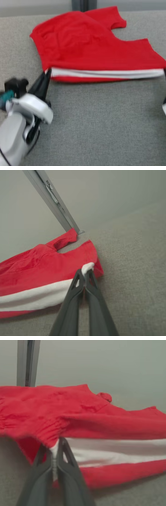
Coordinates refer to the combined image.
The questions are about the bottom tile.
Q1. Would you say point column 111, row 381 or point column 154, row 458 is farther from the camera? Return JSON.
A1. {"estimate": "point column 111, row 381"}

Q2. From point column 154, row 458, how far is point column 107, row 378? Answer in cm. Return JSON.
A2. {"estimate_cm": 56.9}

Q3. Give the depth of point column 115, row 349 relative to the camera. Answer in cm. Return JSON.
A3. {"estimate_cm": 65.3}

